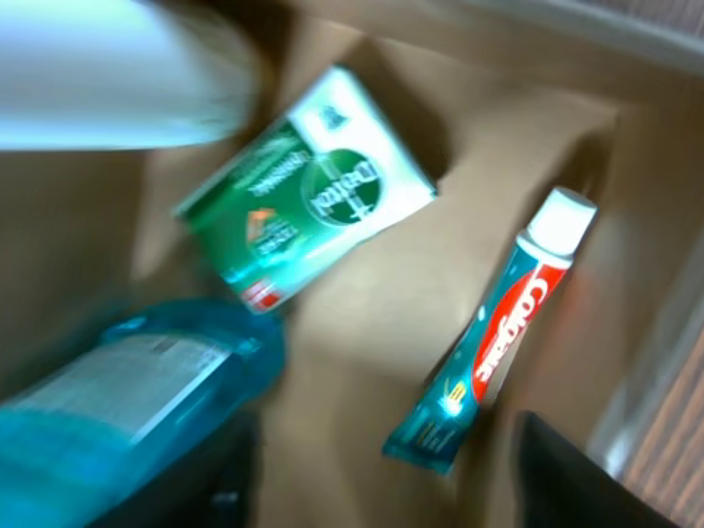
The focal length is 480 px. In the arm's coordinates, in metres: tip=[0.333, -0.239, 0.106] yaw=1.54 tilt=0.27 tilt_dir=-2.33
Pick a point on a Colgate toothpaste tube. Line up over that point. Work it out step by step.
Colgate toothpaste tube: at (426, 440)
Spot straight below the gripper: (440, 274)
Gap right in the image ≈ -0.002 m
Gap up in the image ≈ -0.071 m
Image right, in the arm's axes = (cos(yaw), sin(yaw)) = (cos(1.54), sin(1.54)) = (0.031, 1.000)
Image up, in the arm's axes = (-sin(yaw), cos(yaw)) = (-1.000, 0.031)
Move = gap right * image right + gap up * image up = -0.002 * (0.031, 1.000) + (-0.071) * (-1.000, 0.031) = (0.071, -0.004) m
Goal = tip + move = (0.333, -0.239) + (0.071, -0.004) = (0.404, -0.243) m
Length of the move = sqrt(0.071^2 + (-0.004)^2) = 0.071 m
Lined up already (within 0.02 m)? 0.071 >= 0.02, so no
